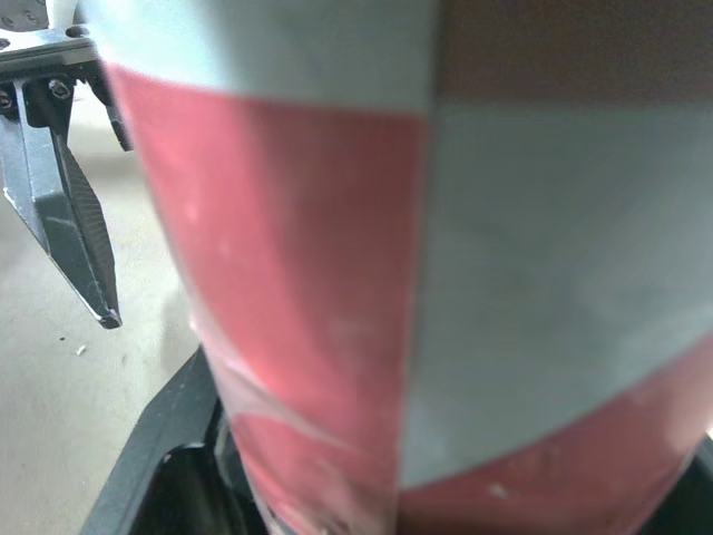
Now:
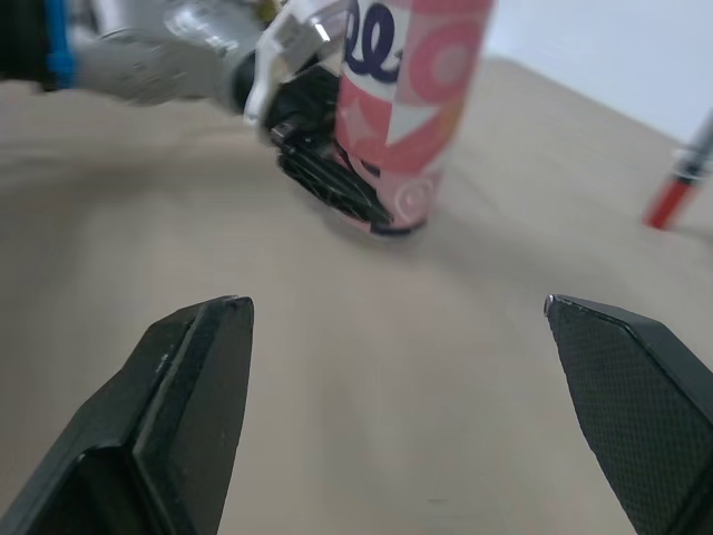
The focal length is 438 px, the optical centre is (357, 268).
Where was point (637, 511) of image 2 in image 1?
on the gripper
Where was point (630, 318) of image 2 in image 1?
on the gripper
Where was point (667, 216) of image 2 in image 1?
out of view
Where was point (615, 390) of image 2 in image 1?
on the gripper
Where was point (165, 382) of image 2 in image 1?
on the gripper
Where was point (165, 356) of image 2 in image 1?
on the gripper
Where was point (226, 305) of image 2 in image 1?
on the gripper
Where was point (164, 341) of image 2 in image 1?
on the gripper
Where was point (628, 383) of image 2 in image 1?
on the gripper
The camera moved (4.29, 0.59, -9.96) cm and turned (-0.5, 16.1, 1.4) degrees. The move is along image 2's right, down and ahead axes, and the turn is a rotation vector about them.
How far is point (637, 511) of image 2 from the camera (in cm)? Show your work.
Same point in image 1: it moves with the camera, so can't triangulate
Depth by eye ~ 6.9 cm
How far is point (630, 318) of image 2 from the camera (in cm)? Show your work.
Same point in image 1: it moves with the camera, so can't triangulate
Depth by eye ~ 7.8 cm
